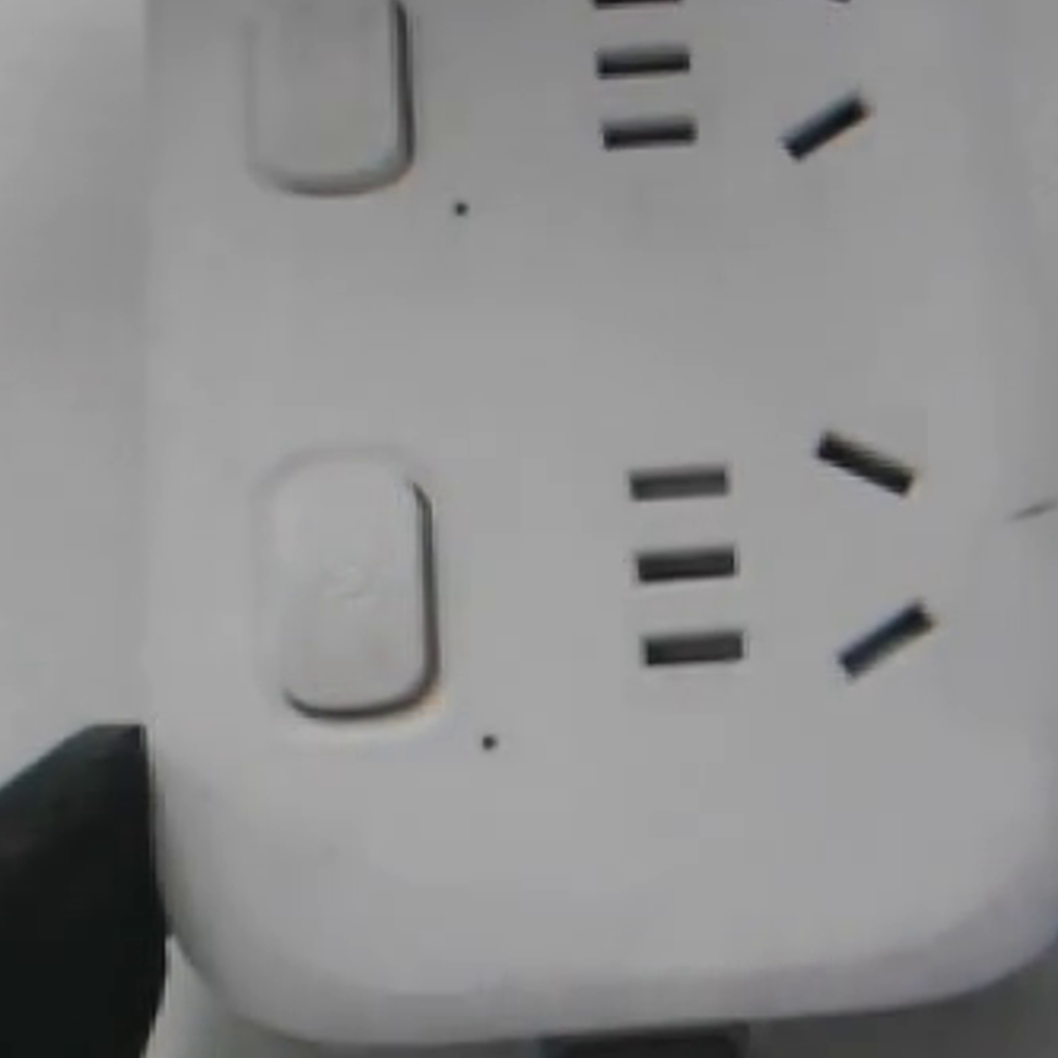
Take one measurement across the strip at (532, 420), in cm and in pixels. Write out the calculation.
Real size ~ 6.8 cm
Endpoints: (150, 420), (1050, 420)
Apparent size = 1050 - 150 = 900 px
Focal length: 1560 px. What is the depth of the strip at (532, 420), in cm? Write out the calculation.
Depth = focal length * real size / apparent size = 1560 * 6.8 / 900 = 11.8 cm
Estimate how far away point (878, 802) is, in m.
0.109
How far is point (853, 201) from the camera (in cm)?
12.2
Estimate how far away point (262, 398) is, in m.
0.119
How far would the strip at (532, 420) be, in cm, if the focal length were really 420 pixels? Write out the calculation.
Depth = focal length * real size / apparent size = 420 * 6.8 / 900 = 3.2 cm
